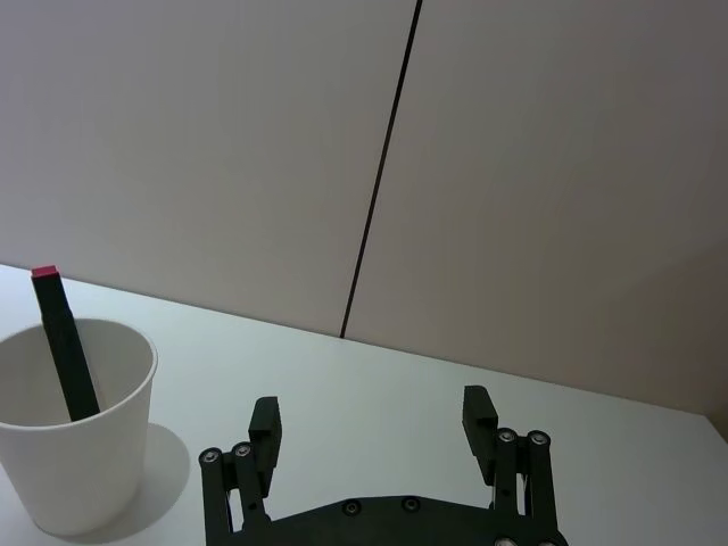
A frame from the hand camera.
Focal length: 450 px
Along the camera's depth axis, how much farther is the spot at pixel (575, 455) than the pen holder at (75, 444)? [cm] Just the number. 25.3
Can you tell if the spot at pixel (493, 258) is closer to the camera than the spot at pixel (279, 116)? No
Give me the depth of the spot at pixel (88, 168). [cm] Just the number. 47.9
